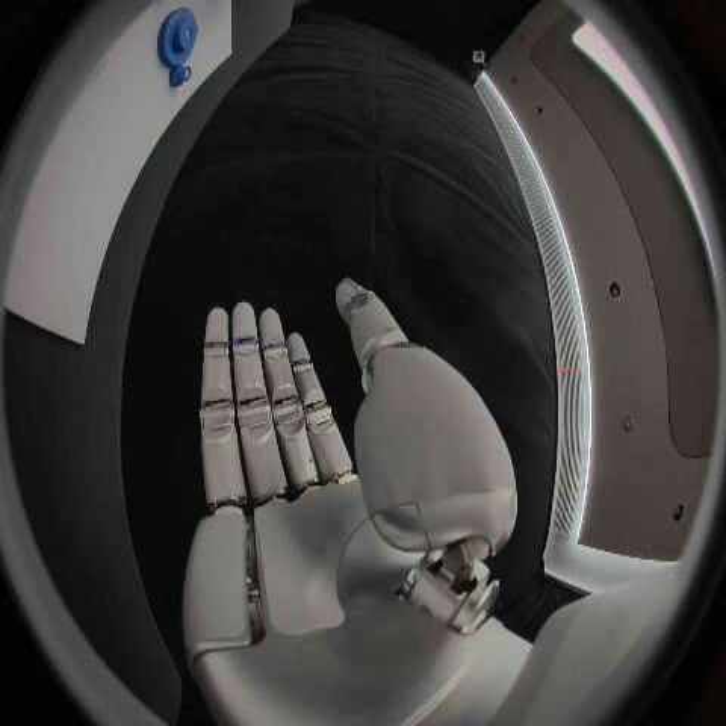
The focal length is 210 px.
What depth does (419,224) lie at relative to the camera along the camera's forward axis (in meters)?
0.735

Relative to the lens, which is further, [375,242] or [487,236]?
[487,236]

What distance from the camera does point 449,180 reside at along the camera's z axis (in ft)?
2.714

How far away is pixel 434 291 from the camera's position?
72.8cm

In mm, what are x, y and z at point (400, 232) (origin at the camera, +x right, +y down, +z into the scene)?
(164, -394, 702)

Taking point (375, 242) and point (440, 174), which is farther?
point (440, 174)

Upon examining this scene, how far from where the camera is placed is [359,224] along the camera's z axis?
0.637 meters

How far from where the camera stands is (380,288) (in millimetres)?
659

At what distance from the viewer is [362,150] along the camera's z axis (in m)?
0.657

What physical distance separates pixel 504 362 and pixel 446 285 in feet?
1.329

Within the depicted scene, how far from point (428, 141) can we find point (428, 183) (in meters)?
0.303

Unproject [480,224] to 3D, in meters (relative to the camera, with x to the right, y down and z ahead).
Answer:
(0.644, -0.575, 0.858)

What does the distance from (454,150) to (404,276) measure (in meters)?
0.890

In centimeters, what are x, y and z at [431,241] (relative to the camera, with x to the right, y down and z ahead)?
(30.7, -39.6, 74.6)

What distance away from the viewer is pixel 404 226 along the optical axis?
2.335 feet

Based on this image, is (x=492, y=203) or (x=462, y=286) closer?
(x=462, y=286)

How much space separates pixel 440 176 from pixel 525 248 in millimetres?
722

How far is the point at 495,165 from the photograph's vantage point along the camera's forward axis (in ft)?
3.415

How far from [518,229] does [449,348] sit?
1020 millimetres

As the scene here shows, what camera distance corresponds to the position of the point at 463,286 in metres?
0.771

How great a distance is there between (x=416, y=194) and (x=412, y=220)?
0.432ft
